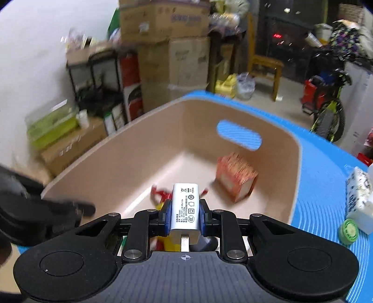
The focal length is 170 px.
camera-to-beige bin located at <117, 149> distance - 21 cm
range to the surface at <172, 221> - 10 cm
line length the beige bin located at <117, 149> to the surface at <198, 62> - 96 cm
